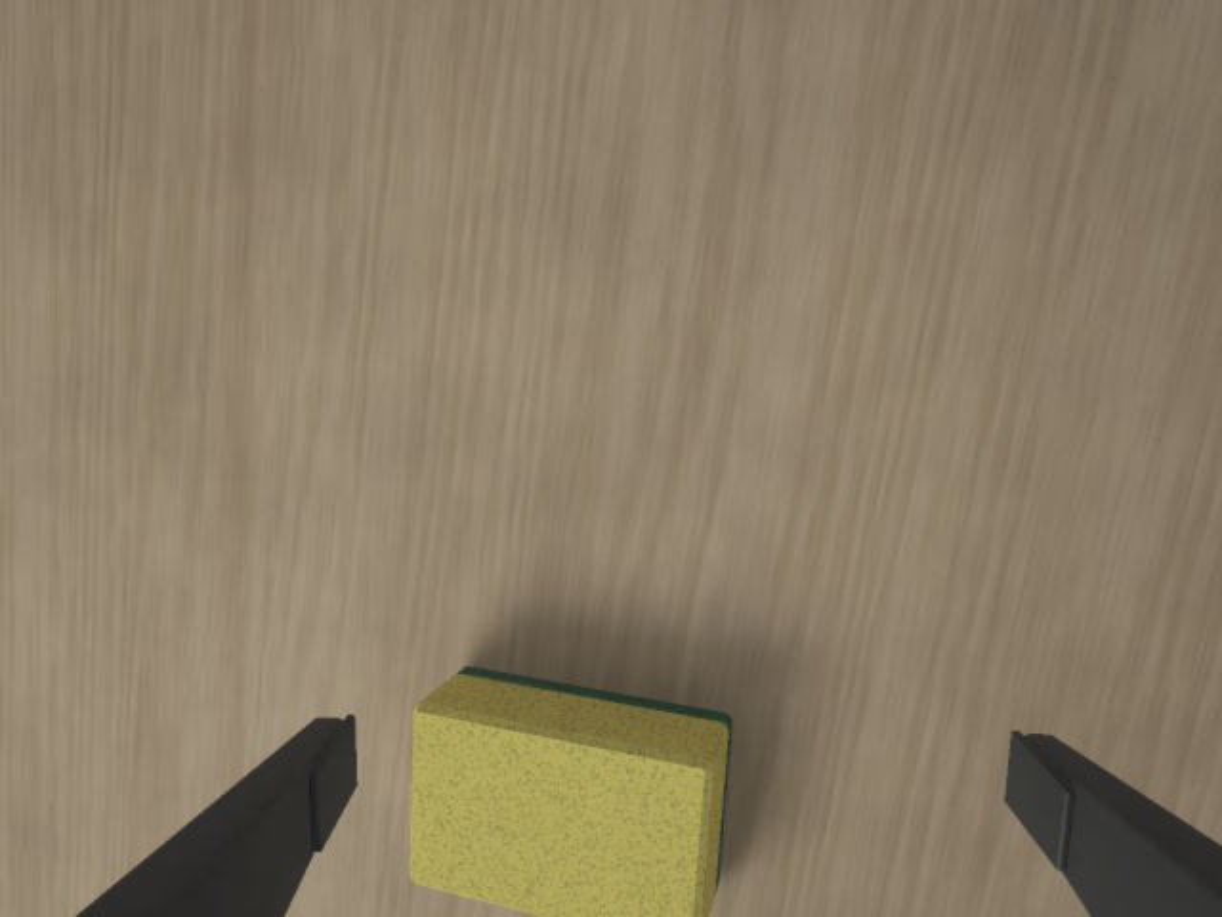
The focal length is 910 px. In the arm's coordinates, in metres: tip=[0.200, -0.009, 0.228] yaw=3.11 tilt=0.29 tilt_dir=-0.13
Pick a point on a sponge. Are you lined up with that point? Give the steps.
Sponge: at (568, 797)
Going straight down, the gripper lands at: (784, 548)
Gap right in the picture ≈ -0.052 m
Gap up in the picture ≈ -0.068 m
Picture right, in the arm's axes = (cos(yaw), sin(yaw)) = (cos(3.11), sin(3.11)) = (-1.000, 0.032)
Picture up, in the arm's axes = (-sin(yaw), cos(yaw)) = (-0.032, -1.000)
Move = gap right × picture right + gap up × picture up = -0.052 × (-1.000, 0.032) + (-0.068) × (-0.032, -1.000) = (0.054, 0.066) m
Target = tip + move = (0.200, -0.009) + (0.054, 0.066) = (0.254, 0.057) m
Length of the move = √(0.054² + 0.066²) = 0.085 m
Lined up (within 0.02 m)? 0.085 ≥ 0.02, so no
